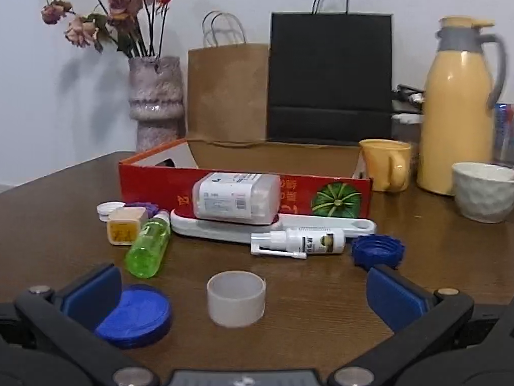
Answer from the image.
the white cap at column 237, row 294 real width: 4 centimeters
camera depth of the blue lid at column 138, row 321: 25 centimeters
the red box at column 161, row 175 z-depth: 47 centimeters
Distance (the tall yellow jug at column 462, row 97, the red box at column 161, row 175): 48 centimeters
